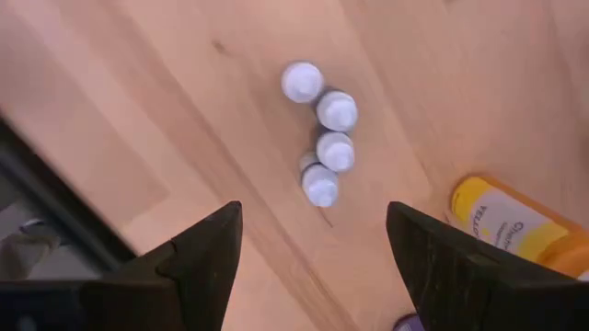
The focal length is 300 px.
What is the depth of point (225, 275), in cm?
8.1
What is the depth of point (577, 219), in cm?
19.8
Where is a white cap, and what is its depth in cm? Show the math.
Location: (301, 74)
Edge pixels: (282, 82), (323, 82)
Size in pixels = 323 - 282 = 41 px
Actual size: about 1.8 cm
Distance = focal length * actual size / size in pixels = 300 * 1.8 / 41 = 13.2 cm
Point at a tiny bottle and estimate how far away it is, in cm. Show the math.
Location: (334, 142)
Edge pixels: (335, 132), (335, 171)
Size in pixels = 171 - 132 = 39 px
Actual size: about 1.8 cm
Distance = focal length * actual size / size in pixels = 300 * 1.8 / 39 = 13.8 cm
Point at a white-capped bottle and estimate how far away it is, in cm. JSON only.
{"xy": [319, 178], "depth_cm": 14.4}
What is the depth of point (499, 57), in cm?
16.2
